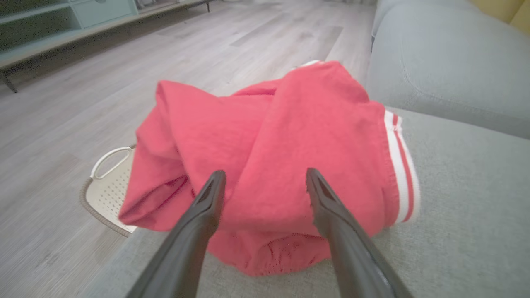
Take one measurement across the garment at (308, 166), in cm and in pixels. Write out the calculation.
Actual span ≈ 20.6 cm
Edge pixels: (128, 188), (409, 155)
Span in pixels = √((409 − 128)² + (188 − 155)²) = 283 px
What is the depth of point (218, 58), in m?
1.348
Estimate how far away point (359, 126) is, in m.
0.137
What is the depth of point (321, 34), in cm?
173.7
